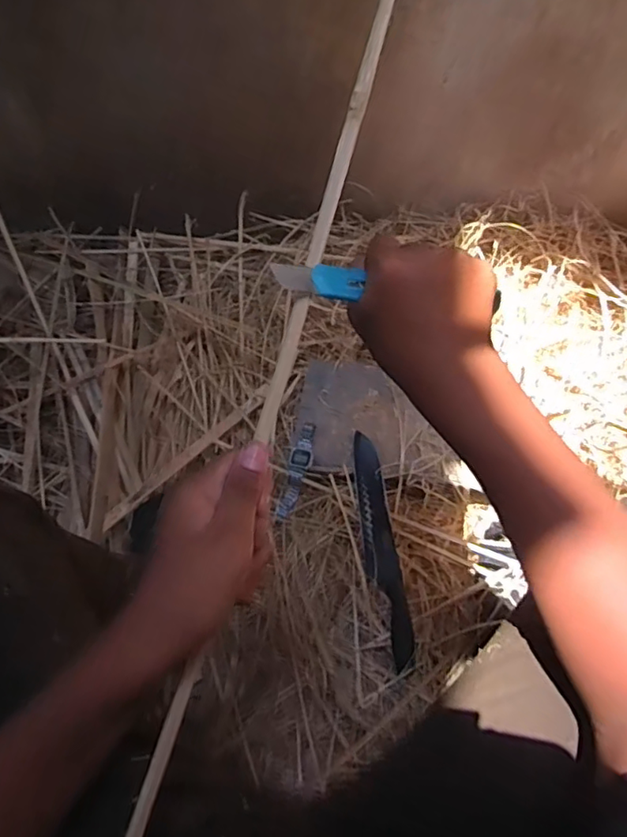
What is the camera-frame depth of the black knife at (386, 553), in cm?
77.1
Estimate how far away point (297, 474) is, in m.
0.833
